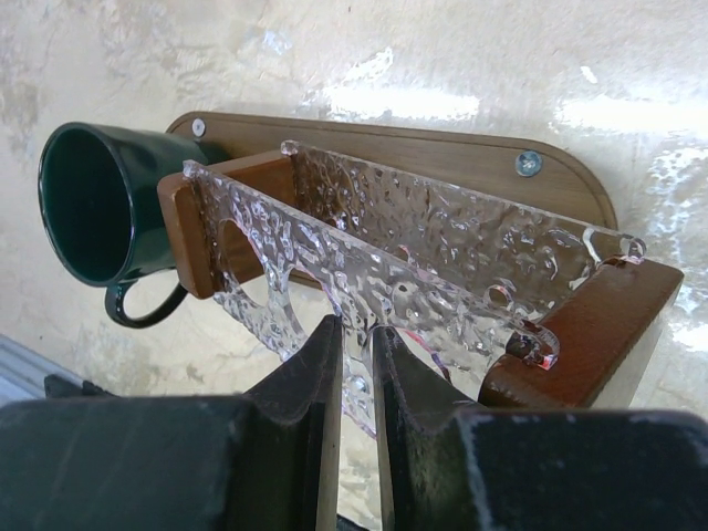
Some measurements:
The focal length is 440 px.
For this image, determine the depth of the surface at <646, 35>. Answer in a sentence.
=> The image puts the surface at <646, 35> at a depth of 192 mm.
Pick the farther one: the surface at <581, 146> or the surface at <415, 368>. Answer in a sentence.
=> Of the surface at <581, 146> and the surface at <415, 368>, the one sitting further away is the surface at <581, 146>.
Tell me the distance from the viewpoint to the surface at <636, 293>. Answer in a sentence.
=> Seen from the camera, the surface at <636, 293> lies at a depth of 114 mm.
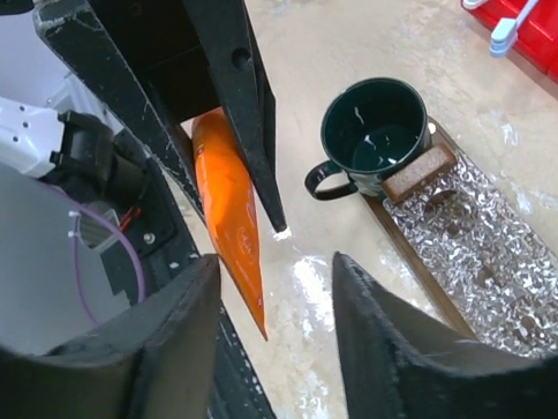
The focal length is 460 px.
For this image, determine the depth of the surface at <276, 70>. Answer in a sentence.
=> The image puts the surface at <276, 70> at a depth of 582 mm.
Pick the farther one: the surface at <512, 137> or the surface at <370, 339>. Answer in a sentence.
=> Of the surface at <512, 137> and the surface at <370, 339>, the one sitting further away is the surface at <512, 137>.
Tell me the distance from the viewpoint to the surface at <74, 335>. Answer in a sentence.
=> Seen from the camera, the surface at <74, 335> lies at a depth of 582 mm.
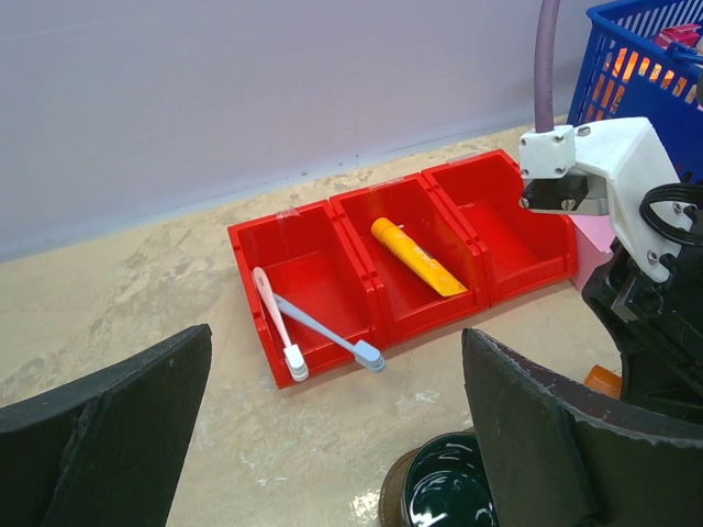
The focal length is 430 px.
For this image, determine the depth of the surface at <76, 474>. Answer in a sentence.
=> The image puts the surface at <76, 474> at a depth of 76 mm.
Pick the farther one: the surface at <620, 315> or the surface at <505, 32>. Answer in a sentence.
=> Of the surface at <620, 315> and the surface at <505, 32>, the one sitting further away is the surface at <505, 32>.
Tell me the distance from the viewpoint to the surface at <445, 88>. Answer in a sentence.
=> Seen from the camera, the surface at <445, 88> lies at a depth of 648 mm.
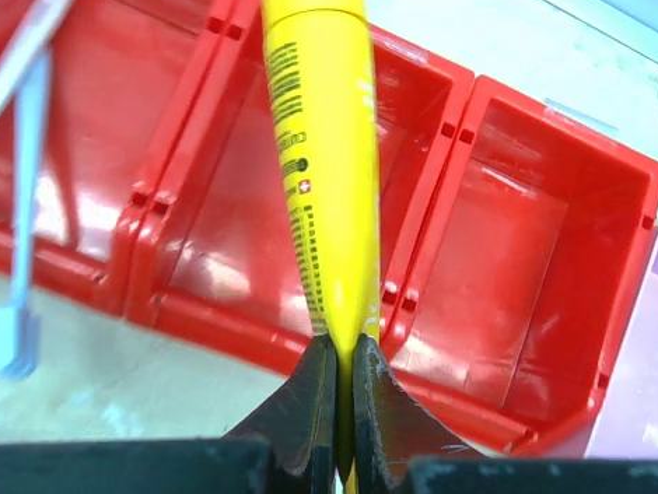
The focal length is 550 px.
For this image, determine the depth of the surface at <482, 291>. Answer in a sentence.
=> The image puts the surface at <482, 291> at a depth of 348 mm.
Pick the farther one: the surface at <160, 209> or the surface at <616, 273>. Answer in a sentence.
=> Of the surface at <160, 209> and the surface at <616, 273>, the one sitting further away is the surface at <616, 273>.
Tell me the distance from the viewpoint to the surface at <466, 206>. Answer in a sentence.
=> Seen from the camera, the surface at <466, 206> lies at a depth of 353 mm.
